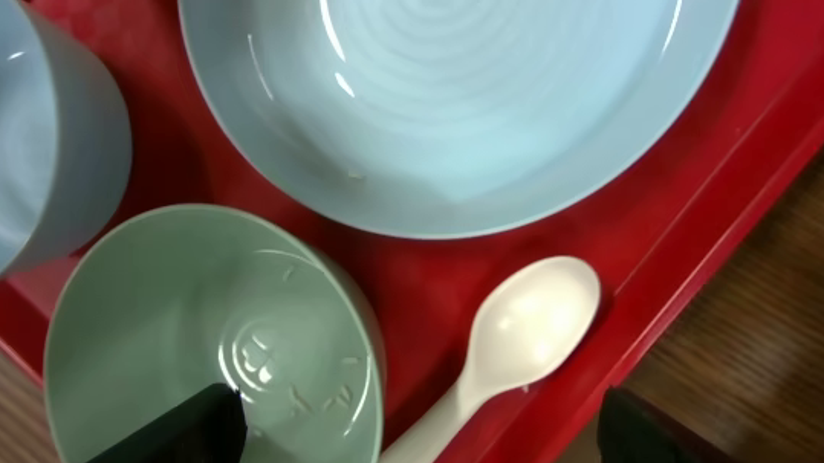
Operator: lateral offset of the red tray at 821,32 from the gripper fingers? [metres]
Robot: 0.128 metres right
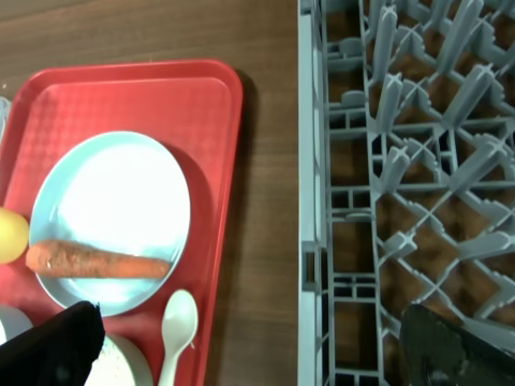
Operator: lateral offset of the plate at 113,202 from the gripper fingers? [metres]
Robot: 0.144 metres left
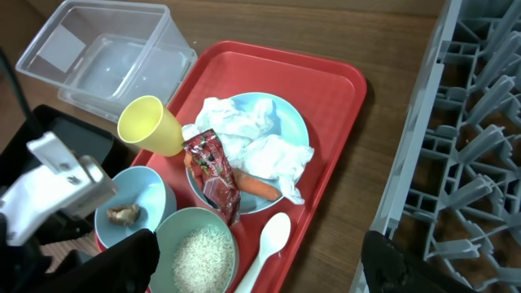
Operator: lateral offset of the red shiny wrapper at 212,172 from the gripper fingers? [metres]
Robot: 0.062 metres left
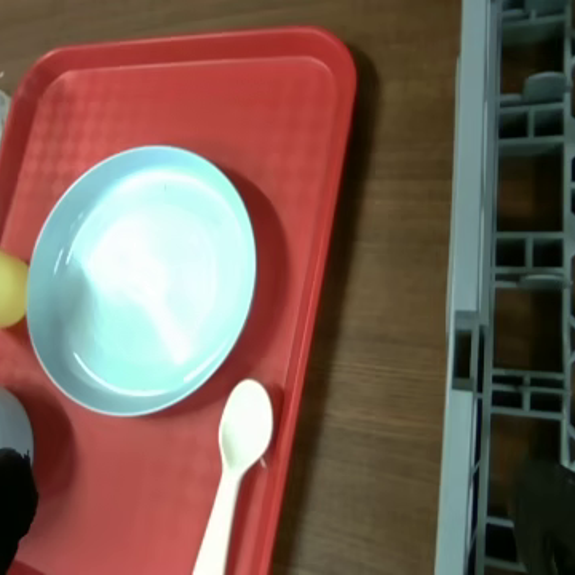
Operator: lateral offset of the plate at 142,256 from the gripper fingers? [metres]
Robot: 0.091 metres left
